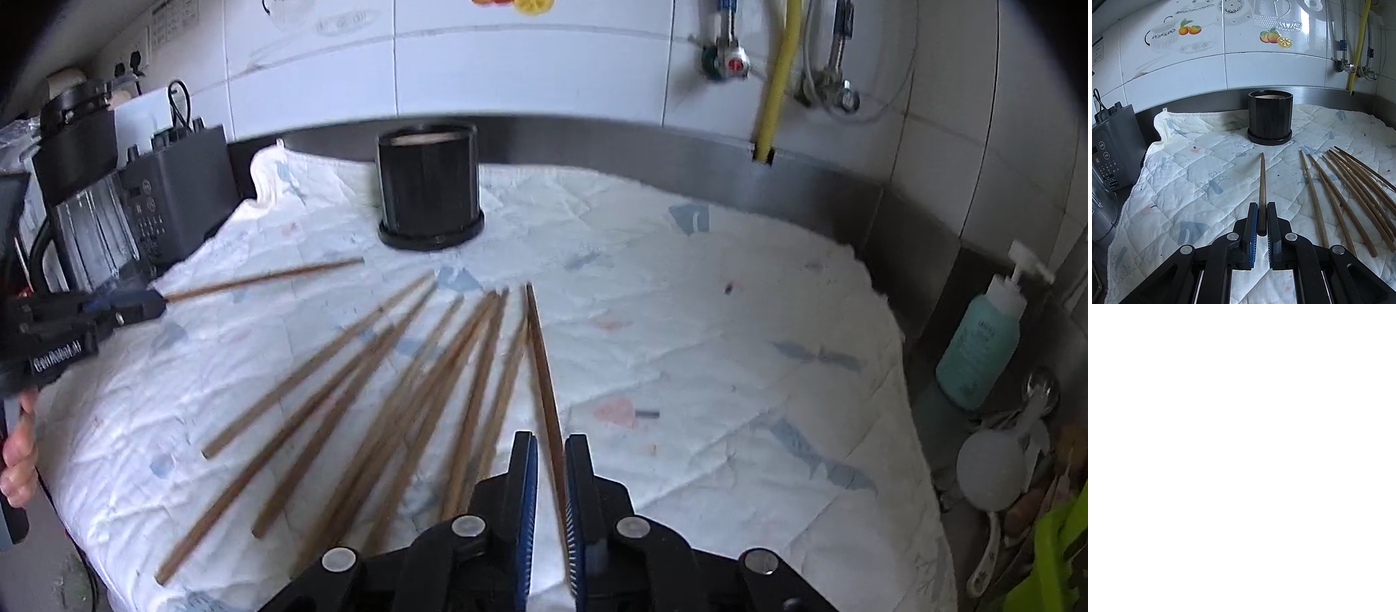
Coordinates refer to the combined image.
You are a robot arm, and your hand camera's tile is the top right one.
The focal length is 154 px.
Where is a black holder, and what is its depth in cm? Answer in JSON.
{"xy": [1270, 117], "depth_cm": 31.4}
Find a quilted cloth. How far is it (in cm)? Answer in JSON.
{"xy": [1193, 183], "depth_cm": 25.1}
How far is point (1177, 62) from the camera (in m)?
0.29
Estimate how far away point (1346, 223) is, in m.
0.18
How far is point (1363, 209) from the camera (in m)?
0.20
